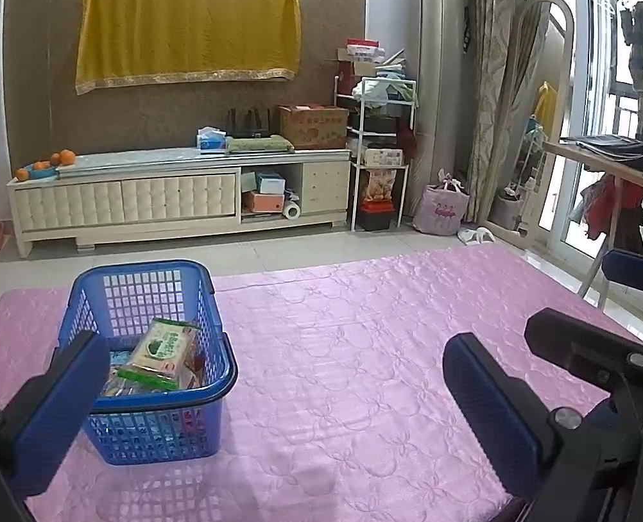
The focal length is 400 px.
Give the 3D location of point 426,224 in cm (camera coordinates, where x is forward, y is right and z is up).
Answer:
(211.2, 58.0, 19.3)

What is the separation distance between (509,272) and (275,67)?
1.593m

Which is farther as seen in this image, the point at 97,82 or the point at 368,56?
the point at 368,56

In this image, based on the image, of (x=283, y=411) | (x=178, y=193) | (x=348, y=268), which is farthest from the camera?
(x=178, y=193)

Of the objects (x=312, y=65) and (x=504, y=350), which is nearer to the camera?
(x=504, y=350)

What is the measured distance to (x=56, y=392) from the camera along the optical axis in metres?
0.076

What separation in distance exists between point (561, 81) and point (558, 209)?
2.280ft

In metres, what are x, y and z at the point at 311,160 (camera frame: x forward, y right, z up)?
(1.873, -0.044, 0.486)

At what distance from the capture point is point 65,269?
1438 millimetres

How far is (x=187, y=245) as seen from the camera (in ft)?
5.803

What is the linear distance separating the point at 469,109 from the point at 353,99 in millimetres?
730

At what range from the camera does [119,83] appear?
5.135 feet

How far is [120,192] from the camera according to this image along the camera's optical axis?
1558 millimetres

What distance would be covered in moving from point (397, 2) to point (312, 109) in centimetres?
96.3

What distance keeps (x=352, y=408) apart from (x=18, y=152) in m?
2.073

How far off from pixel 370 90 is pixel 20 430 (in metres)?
1.969

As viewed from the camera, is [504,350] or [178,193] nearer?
[504,350]

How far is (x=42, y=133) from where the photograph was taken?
1.565m

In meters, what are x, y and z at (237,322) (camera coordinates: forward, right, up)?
(0.608, -0.130, -0.099)

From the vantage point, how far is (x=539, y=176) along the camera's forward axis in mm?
2611

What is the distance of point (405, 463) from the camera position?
39.2 centimetres

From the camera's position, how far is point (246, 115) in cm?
194.8

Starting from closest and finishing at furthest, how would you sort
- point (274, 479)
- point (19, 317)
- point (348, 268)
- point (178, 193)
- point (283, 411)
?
point (274, 479), point (283, 411), point (19, 317), point (348, 268), point (178, 193)
